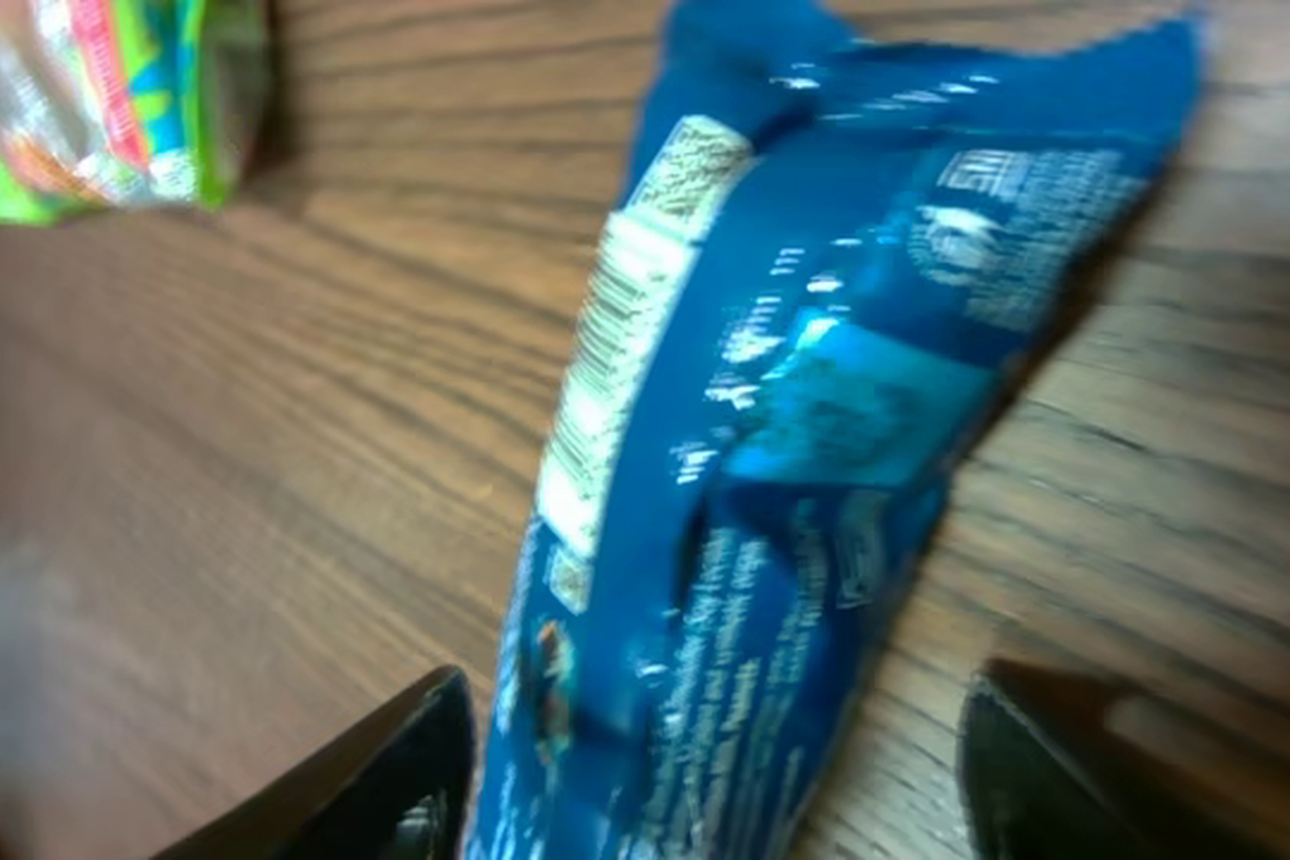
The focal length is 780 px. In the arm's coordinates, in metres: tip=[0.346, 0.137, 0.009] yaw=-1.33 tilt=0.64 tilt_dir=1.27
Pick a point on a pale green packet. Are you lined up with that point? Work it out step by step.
Pale green packet: pixel (113, 87)
Spot straight below the gripper: (712, 710)
Offset right in the picture ≈ -0.150 m
Offset up in the picture ≈ 0.098 m
Picture right, in the arm's axes = (cos(yaw), sin(yaw)) = (cos(-1.33), sin(-1.33)) = (0.238, -0.971)
Picture up, in the arm's axes = (-sin(yaw), cos(yaw)) = (0.971, 0.238)
Move = offset right × picture right + offset up × picture up = -0.150 × (0.238, -0.971) + 0.098 × (0.971, 0.238) = (0.059, 0.169) m
New position = tip + move = (0.346, 0.137) + (0.059, 0.169) = (0.405, 0.306) m
Length of the move = √(0.059² + 0.169²) = 0.179 m
Lined up (within 0.02 m)? 0.179 ≥ 0.02, so no
